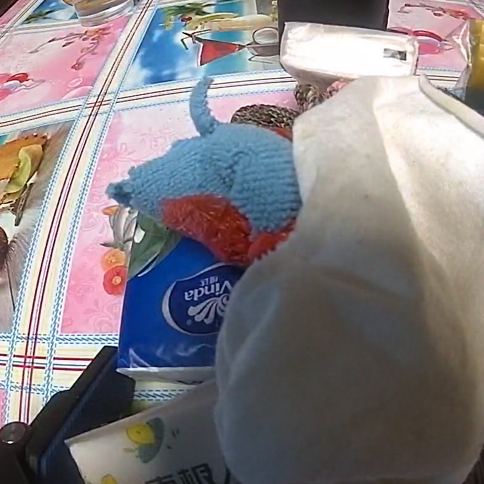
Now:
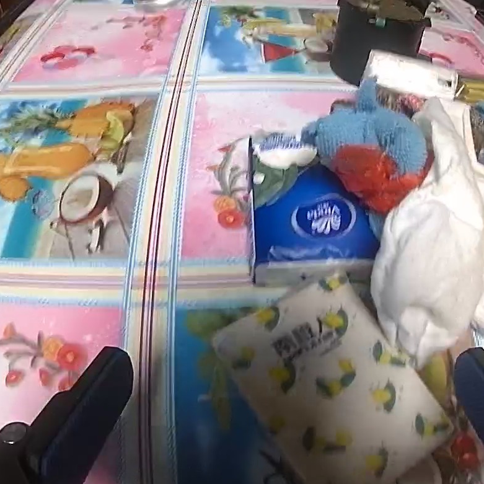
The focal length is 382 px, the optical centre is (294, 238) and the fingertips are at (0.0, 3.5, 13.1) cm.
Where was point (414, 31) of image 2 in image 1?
out of view
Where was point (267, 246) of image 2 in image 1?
[128, 340]
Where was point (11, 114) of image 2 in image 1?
out of view
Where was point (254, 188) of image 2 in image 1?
[133, 248]
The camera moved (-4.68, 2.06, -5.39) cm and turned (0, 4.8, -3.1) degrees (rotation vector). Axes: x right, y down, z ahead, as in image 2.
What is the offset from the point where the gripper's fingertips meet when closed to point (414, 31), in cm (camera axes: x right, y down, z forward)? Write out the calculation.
Same point in image 1: out of view, so can't triangulate
Depth by eye ≈ 21.2 cm
Right of the camera ≈ 7.8 cm
Down from the camera ≈ -13.4 cm
Offset = (right, down, depth) - fingertips = (7.8, -13.4, 21.2) - (0.0, 3.5, 13.1) = (7.8, -16.9, 8.1) cm
Is that point where the fingertips would close? no
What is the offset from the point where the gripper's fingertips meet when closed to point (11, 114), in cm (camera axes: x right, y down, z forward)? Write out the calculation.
Same point in image 1: out of view, so can't triangulate
Depth by eye ≈ 19.6 cm
Right of the camera ≈ -19.1 cm
Down from the camera ≈ -8.3 cm
Offset = (right, down, depth) - fingertips = (-19.1, -8.3, 19.6) - (0.0, 3.5, 13.1) = (-19.1, -11.8, 6.5) cm
Is that point where the fingertips would close? no
